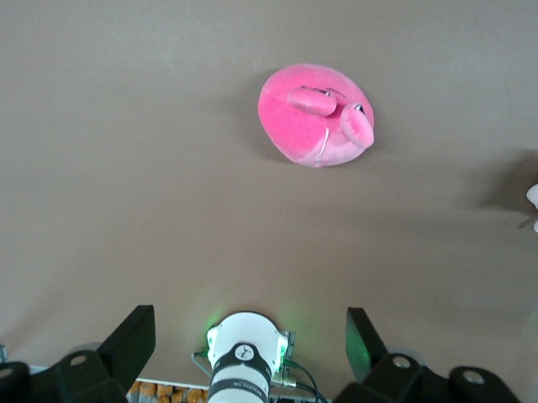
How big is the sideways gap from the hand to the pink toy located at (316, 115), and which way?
Maybe 70 mm right.
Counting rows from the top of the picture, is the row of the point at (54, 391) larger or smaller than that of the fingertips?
The row number is larger for the point at (54, 391).
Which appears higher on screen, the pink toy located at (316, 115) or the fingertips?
The pink toy located at (316, 115) is higher in the image.
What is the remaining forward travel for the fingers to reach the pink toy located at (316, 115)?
290 mm along the approach axis.
